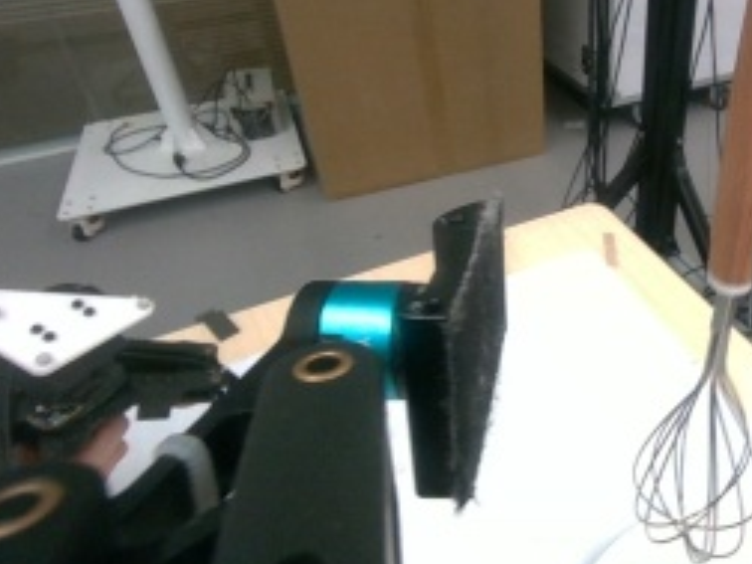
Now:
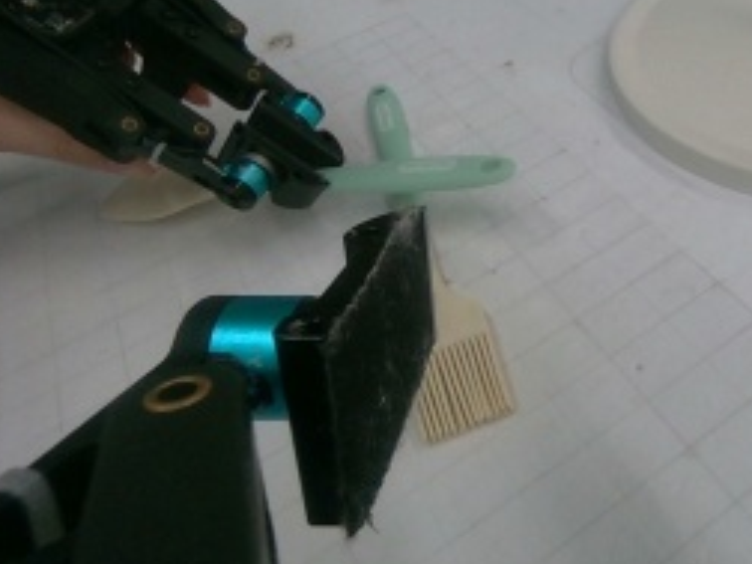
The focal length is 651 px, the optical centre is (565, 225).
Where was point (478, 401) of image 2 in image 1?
out of view
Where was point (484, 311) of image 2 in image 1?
out of view
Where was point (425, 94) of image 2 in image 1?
out of view
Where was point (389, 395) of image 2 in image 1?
on the gripper
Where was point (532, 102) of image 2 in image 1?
out of view
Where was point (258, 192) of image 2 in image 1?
out of view
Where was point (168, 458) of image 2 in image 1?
on the gripper
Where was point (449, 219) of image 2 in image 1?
out of view
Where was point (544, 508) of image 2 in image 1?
out of view
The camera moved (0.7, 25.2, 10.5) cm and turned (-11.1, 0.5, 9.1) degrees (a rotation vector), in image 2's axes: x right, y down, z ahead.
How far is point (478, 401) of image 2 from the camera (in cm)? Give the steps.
Match in image 1: out of view, so can't triangulate
Estimated depth ≈ 20.2 cm
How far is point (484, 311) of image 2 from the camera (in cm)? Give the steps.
Match in image 1: out of view, so can't triangulate
Estimated depth ≈ 22.5 cm
